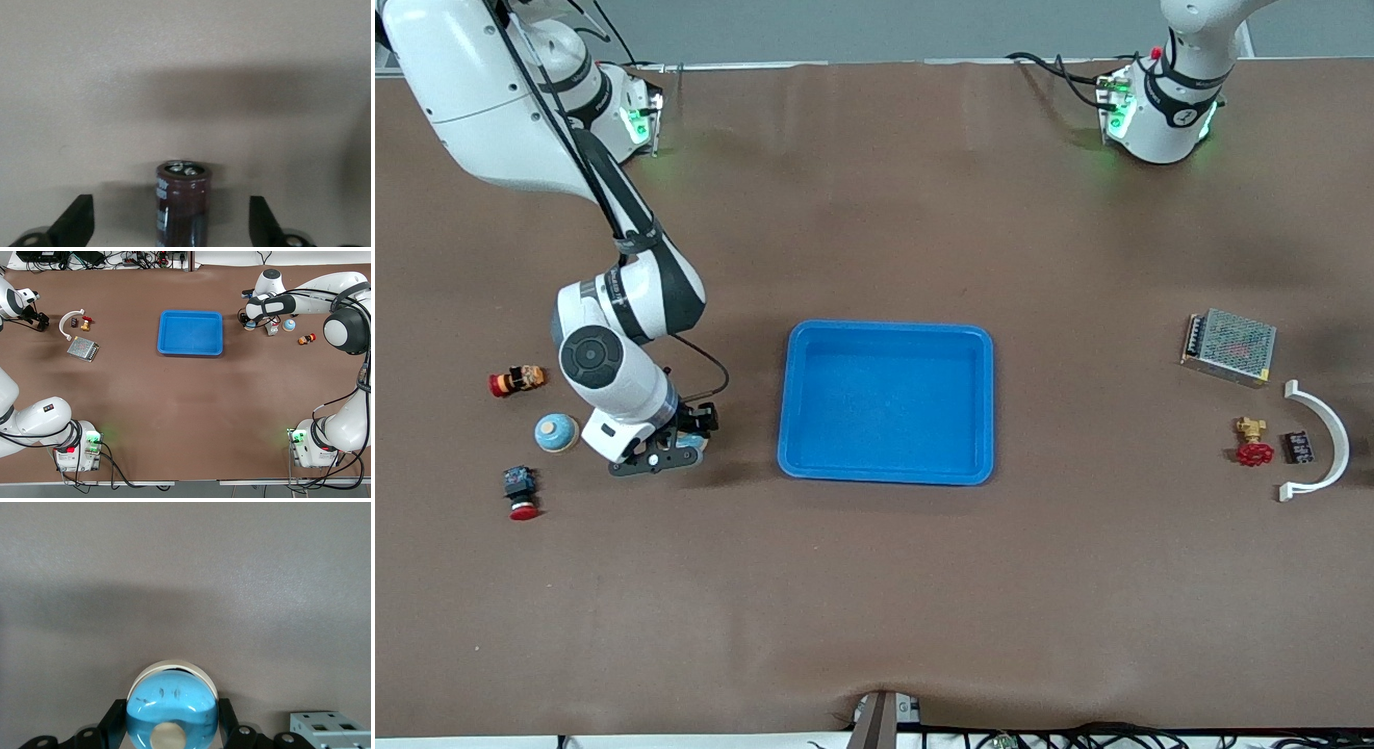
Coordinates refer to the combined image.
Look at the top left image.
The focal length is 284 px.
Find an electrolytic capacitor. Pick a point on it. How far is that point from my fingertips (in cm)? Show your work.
Where the fingertips would meet: at (171, 212), depth ≈ 16.4 cm
Electrolytic capacitor: at (181, 220), depth ≈ 14.5 cm
Forward = object depth - fingertip depth = 14.5 - 16.4 = -1.9 cm
Right of the fingertips ≈ 0.6 cm
Down from the fingertips ≈ -0.3 cm
Total distance = sqrt(forward^2 + right^2 + down^2) = sqrt((-1.9)^2 + 0.6^2 + (-0.3)^2) = 2.0 cm
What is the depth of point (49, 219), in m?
0.175
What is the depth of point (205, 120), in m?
0.162
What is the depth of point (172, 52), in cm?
15.9
